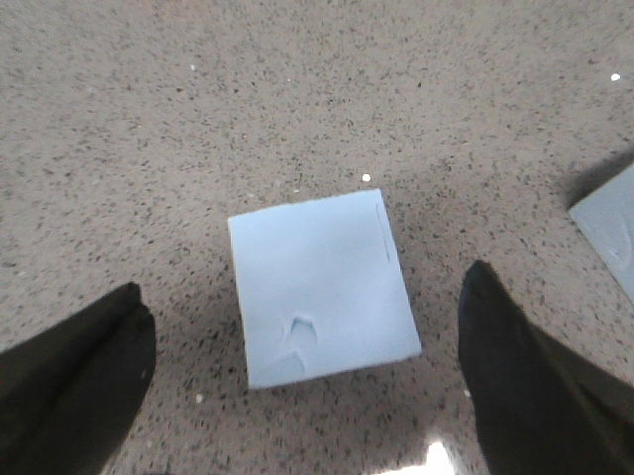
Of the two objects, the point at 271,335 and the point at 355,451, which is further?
the point at 355,451

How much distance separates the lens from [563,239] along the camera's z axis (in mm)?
241

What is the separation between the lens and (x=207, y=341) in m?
0.224

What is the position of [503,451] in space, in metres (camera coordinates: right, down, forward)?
(0.033, 0.042, 0.088)

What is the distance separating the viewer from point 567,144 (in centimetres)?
26.0

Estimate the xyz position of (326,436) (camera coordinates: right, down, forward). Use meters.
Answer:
(0.004, 0.095, 0.210)

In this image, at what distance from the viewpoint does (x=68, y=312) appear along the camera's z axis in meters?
0.228

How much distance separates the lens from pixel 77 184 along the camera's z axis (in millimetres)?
251

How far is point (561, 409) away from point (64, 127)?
267 mm

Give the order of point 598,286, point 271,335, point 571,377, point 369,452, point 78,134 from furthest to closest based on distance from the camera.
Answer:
point 78,134, point 598,286, point 369,452, point 271,335, point 571,377

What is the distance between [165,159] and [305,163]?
73 mm

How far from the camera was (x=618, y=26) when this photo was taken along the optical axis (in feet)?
0.949

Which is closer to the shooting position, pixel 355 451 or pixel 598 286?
pixel 355 451

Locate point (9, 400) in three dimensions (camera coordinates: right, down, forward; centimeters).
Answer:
(-3.9, 2.3, 6.1)

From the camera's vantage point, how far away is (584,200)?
230 millimetres

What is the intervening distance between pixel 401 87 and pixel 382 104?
16 millimetres

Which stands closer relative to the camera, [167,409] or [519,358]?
[519,358]

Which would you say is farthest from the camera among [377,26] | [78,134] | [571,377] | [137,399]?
[377,26]

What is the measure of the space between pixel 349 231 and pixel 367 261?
13 millimetres

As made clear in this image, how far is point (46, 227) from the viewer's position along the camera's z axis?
243 millimetres

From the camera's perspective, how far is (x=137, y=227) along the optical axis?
0.797ft

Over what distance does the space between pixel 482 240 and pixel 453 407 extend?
0.261ft

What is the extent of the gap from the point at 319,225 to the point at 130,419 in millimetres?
103
